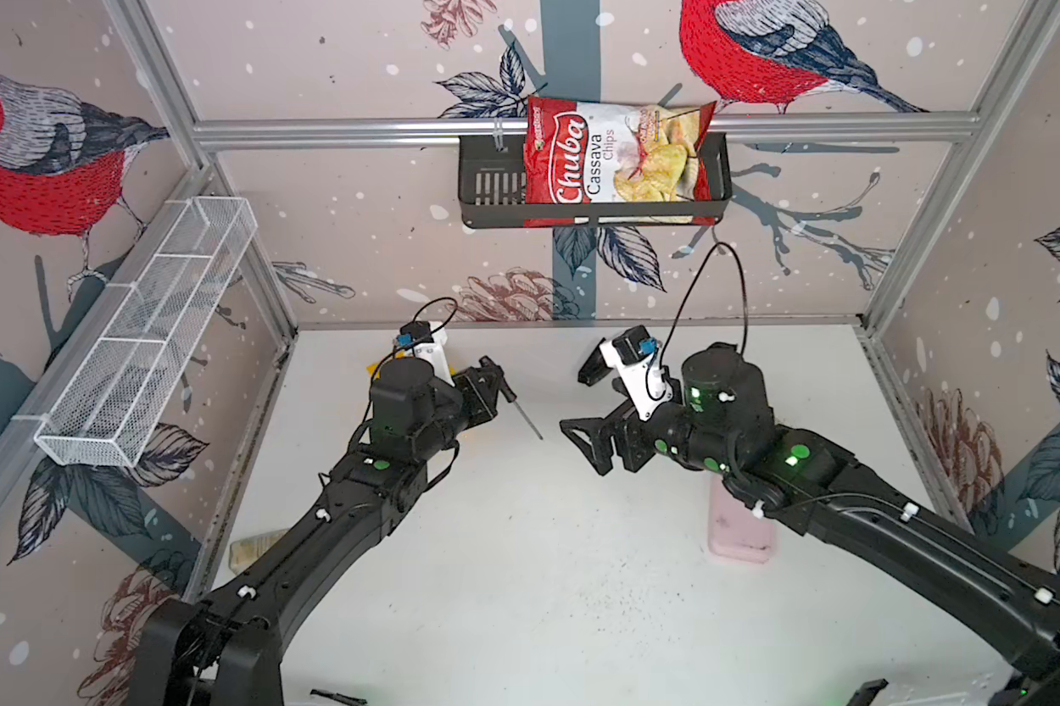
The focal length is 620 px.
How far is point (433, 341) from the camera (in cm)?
74.9
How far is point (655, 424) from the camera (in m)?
0.637
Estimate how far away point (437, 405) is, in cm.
71.6
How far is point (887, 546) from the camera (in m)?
0.485
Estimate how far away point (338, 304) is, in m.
1.234
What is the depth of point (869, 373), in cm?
116.7
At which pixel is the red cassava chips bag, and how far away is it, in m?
(622, 152), 0.885 m
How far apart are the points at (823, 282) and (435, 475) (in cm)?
88.9
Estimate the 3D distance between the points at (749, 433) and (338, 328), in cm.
95.4
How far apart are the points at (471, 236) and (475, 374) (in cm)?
46.2
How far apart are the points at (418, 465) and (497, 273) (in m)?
0.624
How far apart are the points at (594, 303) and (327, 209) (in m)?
0.527
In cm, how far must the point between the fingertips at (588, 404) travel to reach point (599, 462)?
10.2
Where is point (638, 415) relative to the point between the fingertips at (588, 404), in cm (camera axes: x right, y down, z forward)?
4.7, 0.7, -9.6
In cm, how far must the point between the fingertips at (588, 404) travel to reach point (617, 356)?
11.5
